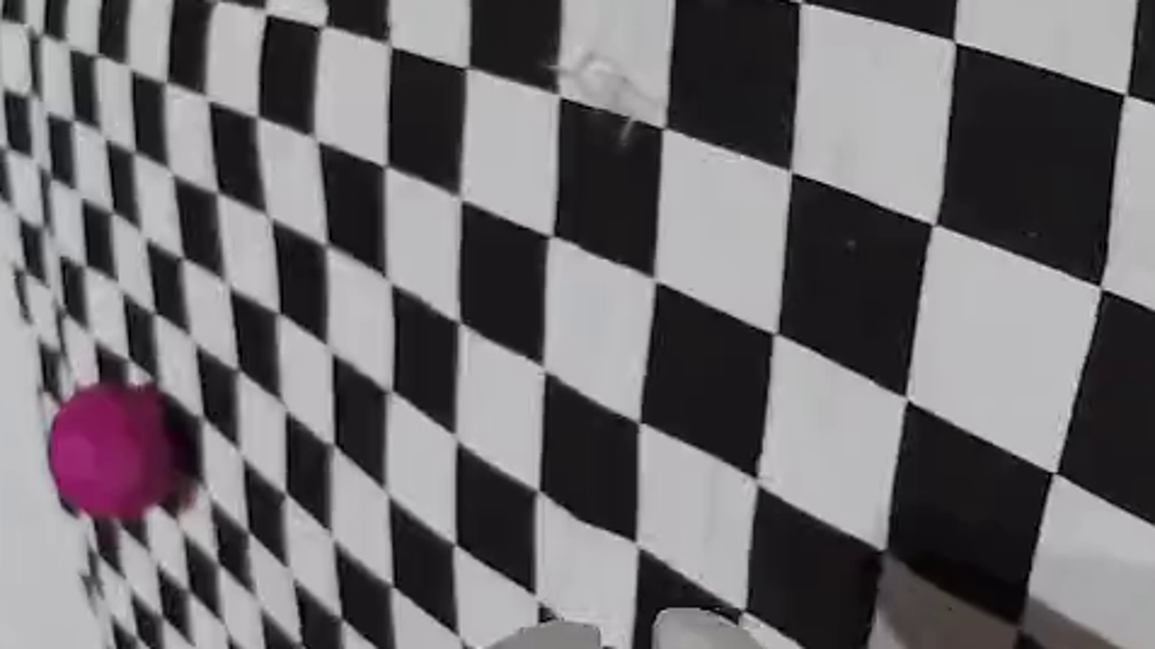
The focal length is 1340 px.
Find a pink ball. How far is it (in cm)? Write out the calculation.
Pixel: (112, 451)
Endpoints: (113, 386), (113, 517)
Apparent size = 517 - 386 = 131 px
Real size ~ 3.1 cm
Depth = focal length * real size / apparent size = 1340 * 3.1 / 131 = 31.7 cm
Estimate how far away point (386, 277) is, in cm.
21.7
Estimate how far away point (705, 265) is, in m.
0.16
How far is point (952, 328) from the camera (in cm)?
13.4
